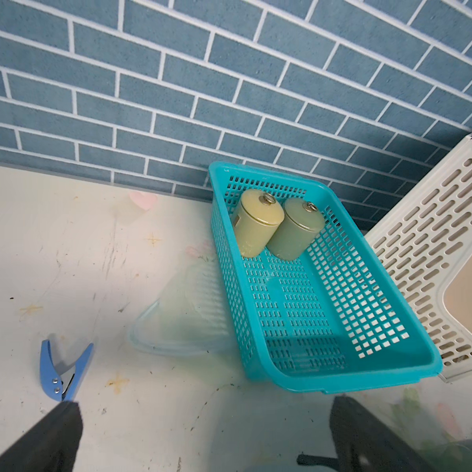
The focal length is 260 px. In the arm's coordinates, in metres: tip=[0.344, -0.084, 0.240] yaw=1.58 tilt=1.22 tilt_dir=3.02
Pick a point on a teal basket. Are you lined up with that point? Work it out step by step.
Teal basket: pixel (330, 333)
Spot straight below the gripper: (131, 467)
Offset right in the picture ≈ 0.295 m
Offset up in the picture ≈ 0.170 m
Picture right, in the arm's axes = (cos(yaw), sin(yaw)) = (cos(1.58), sin(1.58)) = (-0.009, 1.000)
Picture up, in the arm's axes = (-sin(yaw), cos(yaw)) = (-1.000, -0.009)
Move = offset right × picture right + offset up × picture up = 0.295 × (-0.009, 1.000) + 0.170 × (-1.000, -0.009) = (-0.173, 0.293) m
New position = tip + move = (0.344, -0.084) + (-0.173, 0.293) = (0.171, 0.209) m
Distance to move = √((-0.173)² + 0.293²) = 0.340 m
Lined up (within 0.02 m)? 0.340 ≥ 0.02, so no
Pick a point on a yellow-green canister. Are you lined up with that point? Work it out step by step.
Yellow-green canister: pixel (304, 222)
Spot straight below the gripper: (131, 467)
Offset right in the picture ≈ 0.227 m
Offset up in the picture ≈ 0.311 m
Picture right, in the arm's axes = (cos(yaw), sin(yaw)) = (cos(1.58), sin(1.58)) = (-0.009, 1.000)
Picture up, in the arm's axes = (-sin(yaw), cos(yaw)) = (-1.000, -0.009)
Move = offset right × picture right + offset up × picture up = 0.227 × (-0.009, 1.000) + 0.311 × (-1.000, -0.009) = (-0.313, 0.224) m
New position = tip + move = (0.344, -0.084) + (-0.313, 0.224) = (0.031, 0.140) m
Distance to move = √((-0.313)² + 0.224²) = 0.385 m
Lined up (within 0.02 m)? 0.385 ≥ 0.02, so no
